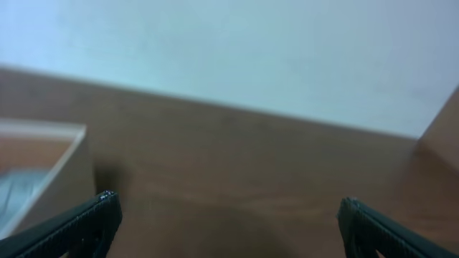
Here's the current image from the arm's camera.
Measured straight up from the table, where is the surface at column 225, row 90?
around 1 inch
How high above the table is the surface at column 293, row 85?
around 3 inches
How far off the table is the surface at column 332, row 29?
around 9 inches
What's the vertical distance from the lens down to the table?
around 10 inches
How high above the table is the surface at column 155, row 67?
around 2 inches
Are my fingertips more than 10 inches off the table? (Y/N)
N
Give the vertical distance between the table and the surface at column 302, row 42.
around 7 inches
